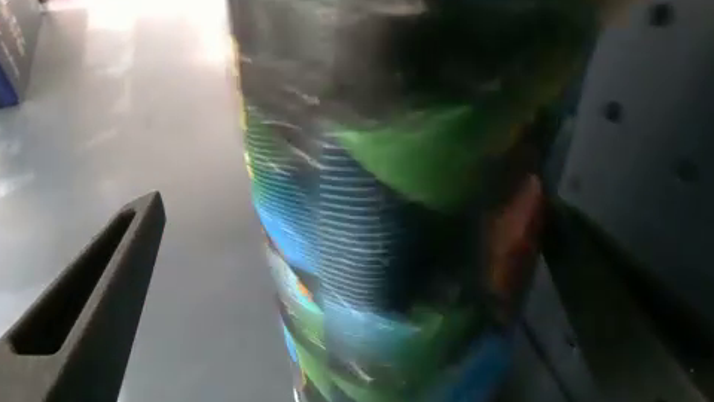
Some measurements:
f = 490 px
point [261, 256] depth estimate = 23.4 cm
point [226, 79] camera depth = 35.7 cm
estimated depth of point [271, 347] = 19.9 cm
camera-nearest of point [164, 276] and point [653, 76] = Point [653, 76]
